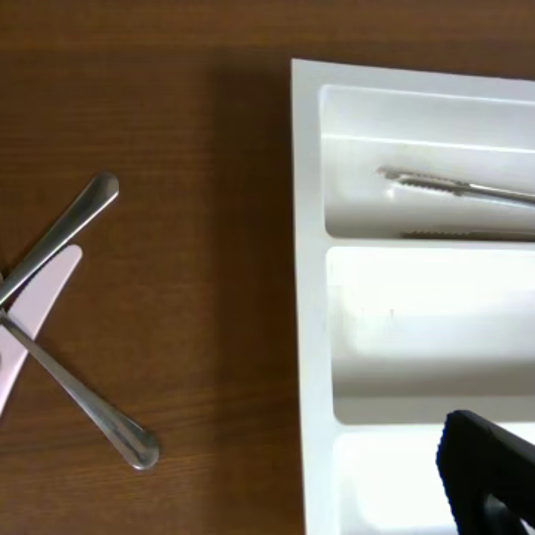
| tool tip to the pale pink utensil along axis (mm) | 181 |
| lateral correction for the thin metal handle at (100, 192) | left |
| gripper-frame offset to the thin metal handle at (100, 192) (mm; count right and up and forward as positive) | (-75, -21, 233) |
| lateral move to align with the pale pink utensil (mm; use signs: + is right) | -110 |
